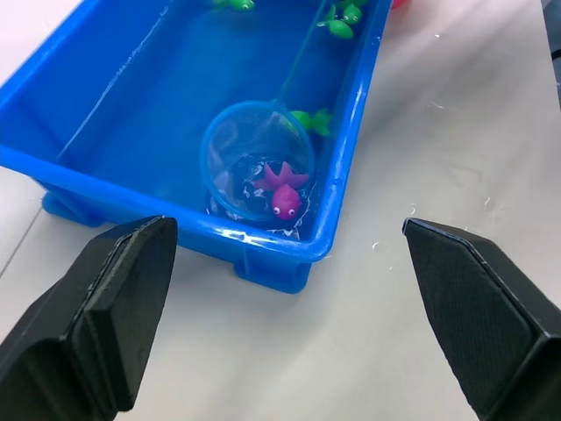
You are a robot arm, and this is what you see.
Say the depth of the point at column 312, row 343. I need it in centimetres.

about 19.8 centimetres

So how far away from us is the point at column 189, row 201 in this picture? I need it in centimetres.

about 22.4 centimetres

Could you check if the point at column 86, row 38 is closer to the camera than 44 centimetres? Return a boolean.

true

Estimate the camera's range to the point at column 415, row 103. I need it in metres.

about 0.303 metres

